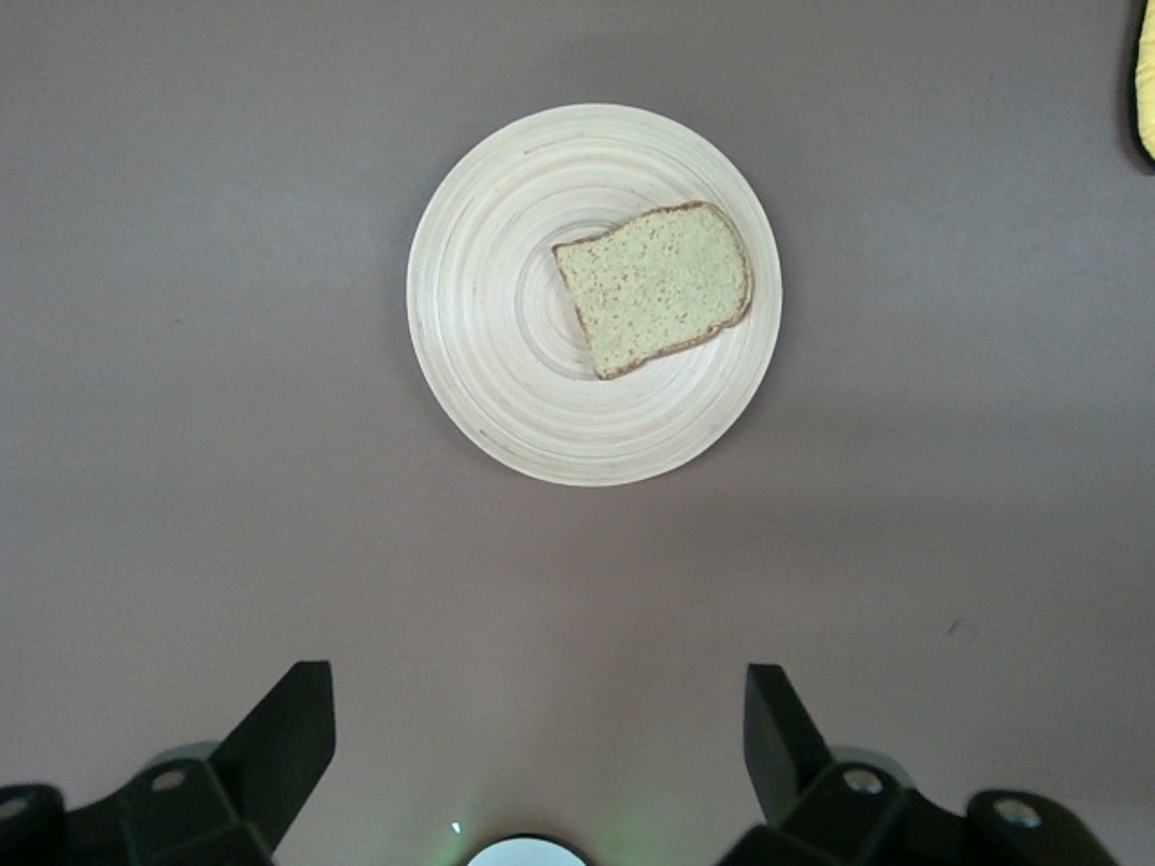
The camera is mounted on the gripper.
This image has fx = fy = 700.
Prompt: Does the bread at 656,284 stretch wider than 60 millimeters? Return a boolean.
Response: true

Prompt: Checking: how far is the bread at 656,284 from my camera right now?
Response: It's roughly 564 millimeters from the lens.

